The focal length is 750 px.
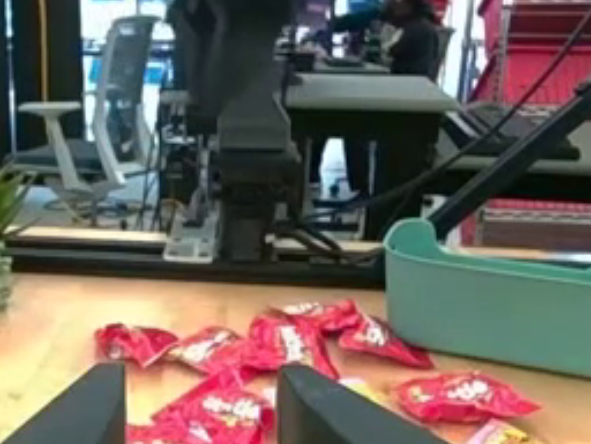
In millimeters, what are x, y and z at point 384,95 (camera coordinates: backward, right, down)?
(-1252, 133, -199)

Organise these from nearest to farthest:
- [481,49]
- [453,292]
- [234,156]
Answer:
[453,292]
[234,156]
[481,49]

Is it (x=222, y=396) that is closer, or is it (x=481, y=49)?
(x=222, y=396)

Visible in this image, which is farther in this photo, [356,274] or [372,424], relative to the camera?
[356,274]

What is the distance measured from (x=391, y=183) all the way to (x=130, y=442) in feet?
2.86

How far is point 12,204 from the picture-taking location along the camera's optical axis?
0.65m

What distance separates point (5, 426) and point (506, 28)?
7.084 feet

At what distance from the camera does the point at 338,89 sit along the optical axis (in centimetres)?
138.1

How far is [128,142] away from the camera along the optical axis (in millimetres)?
3132

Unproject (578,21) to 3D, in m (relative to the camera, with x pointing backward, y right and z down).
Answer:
(-2.344, 0.781, -0.563)

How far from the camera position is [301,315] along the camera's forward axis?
0.65 meters

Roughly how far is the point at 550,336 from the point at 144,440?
0.33 m

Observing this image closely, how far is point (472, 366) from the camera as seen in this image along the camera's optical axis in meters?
0.61

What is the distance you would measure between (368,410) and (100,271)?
698mm

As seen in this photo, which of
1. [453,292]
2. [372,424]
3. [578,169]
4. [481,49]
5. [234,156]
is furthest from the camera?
[481,49]

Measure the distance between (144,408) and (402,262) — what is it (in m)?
0.23

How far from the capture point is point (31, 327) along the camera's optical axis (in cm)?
60.2

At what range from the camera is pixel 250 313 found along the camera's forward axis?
0.68m

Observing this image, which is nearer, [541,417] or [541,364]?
[541,417]

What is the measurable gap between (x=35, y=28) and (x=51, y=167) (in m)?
0.66

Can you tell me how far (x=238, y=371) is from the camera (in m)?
0.55

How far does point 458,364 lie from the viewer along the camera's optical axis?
61.1 cm

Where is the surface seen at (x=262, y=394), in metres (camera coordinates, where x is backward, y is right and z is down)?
(-0.524, -0.025, 0.121)
